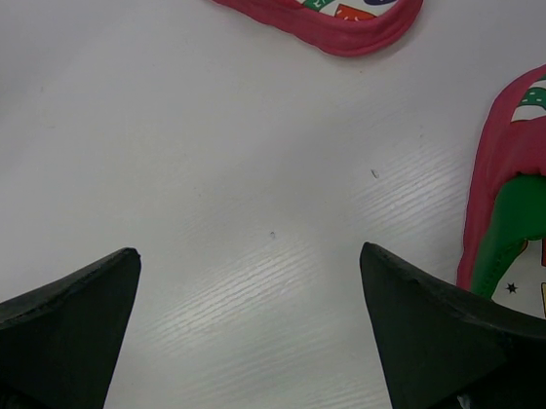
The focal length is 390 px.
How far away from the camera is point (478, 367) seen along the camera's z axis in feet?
0.229

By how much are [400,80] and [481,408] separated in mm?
263

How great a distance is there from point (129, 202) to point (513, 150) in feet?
0.993

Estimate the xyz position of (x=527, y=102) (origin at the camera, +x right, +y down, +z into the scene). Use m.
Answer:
(0.153, -0.061, 0.233)

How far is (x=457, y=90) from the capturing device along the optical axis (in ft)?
0.912

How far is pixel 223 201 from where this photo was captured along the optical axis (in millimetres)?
325

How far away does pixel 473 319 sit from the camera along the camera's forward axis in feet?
0.249

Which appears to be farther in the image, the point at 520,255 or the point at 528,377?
the point at 520,255

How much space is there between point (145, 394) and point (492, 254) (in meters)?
0.291

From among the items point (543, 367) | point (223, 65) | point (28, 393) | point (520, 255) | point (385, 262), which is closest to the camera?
point (543, 367)

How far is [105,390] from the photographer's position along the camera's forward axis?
0.383ft

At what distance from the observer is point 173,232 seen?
33.7 cm

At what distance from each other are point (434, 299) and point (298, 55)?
10.73 inches

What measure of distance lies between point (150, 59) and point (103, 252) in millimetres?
191

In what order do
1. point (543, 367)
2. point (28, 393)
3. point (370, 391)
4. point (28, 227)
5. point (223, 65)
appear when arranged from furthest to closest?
point (28, 227), point (223, 65), point (370, 391), point (28, 393), point (543, 367)

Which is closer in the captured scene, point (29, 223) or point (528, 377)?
point (528, 377)

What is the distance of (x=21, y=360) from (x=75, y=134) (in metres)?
0.361

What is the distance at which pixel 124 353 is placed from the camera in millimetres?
337

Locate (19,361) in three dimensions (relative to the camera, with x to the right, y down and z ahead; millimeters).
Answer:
(-51, 32, 75)

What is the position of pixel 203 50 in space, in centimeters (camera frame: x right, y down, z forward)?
(-6.4, -14.2, 35.1)

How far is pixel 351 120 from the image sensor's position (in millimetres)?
300

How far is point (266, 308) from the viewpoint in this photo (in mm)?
302

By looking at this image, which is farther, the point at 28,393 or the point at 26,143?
the point at 26,143
